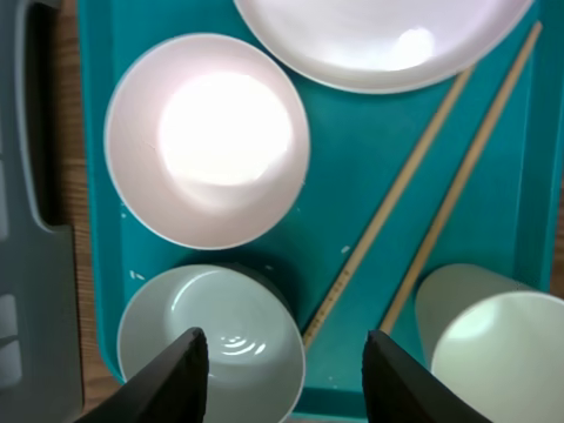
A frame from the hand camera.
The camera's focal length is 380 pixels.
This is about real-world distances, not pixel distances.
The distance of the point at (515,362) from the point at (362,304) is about 9.3 centimetres.
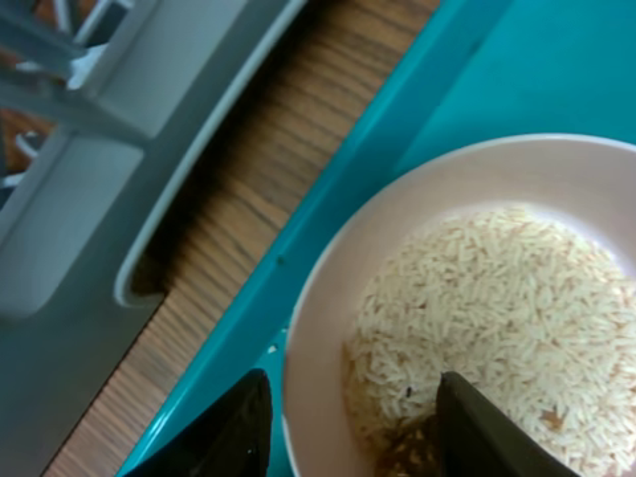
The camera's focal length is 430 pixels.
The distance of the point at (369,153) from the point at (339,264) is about 4.4 centimetres.
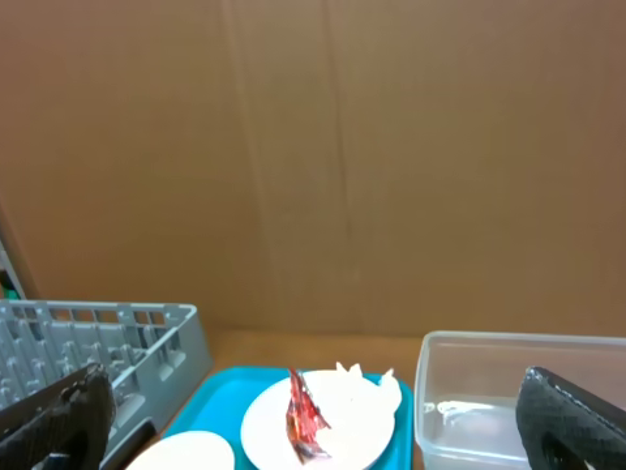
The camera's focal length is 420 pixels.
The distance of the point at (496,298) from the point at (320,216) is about 29.5 centimetres.
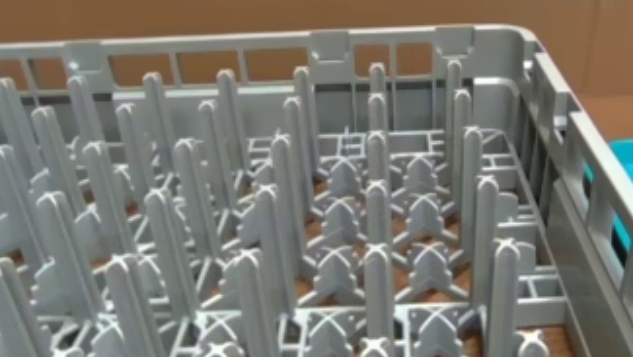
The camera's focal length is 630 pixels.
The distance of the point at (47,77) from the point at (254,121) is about 17.2 centimetres.
